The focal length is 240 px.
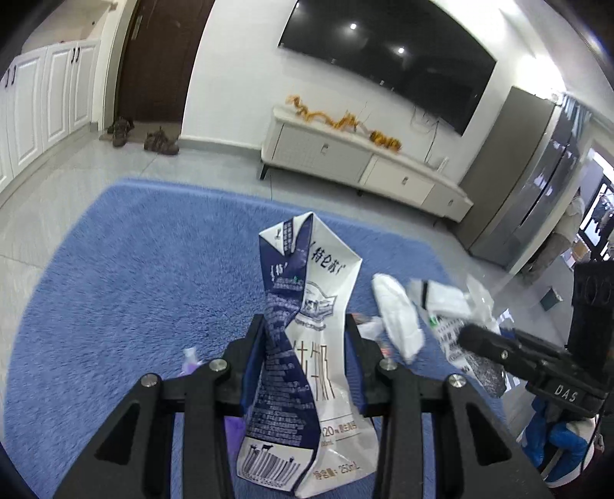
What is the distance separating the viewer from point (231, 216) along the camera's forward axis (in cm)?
29.9

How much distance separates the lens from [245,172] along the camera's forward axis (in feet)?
4.59

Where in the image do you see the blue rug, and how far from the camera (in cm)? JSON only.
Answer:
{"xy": [134, 268], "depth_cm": 19.4}

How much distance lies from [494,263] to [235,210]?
2744 mm

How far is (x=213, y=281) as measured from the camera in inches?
8.81

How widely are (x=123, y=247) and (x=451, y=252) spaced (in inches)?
79.15

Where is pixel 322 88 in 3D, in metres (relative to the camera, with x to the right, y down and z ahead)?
(0.122, -1.113, 1.235)

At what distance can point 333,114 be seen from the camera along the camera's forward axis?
1382 millimetres

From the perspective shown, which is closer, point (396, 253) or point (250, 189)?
point (396, 253)

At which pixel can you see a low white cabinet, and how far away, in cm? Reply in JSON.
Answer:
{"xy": [365, 161], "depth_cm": 137.7}

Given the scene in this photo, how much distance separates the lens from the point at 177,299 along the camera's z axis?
0.19m

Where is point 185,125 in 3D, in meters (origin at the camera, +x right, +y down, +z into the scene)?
(-0.820, -0.931, 1.295)

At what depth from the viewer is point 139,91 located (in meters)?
1.37

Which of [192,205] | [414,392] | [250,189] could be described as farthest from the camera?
[250,189]

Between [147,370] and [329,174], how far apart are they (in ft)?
4.76

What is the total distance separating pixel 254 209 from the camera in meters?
0.33

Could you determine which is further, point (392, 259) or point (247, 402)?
point (392, 259)

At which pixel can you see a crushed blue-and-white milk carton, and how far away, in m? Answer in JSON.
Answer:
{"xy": [307, 338], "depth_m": 0.104}

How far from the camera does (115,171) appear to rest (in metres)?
1.02

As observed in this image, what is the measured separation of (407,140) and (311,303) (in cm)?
190.7
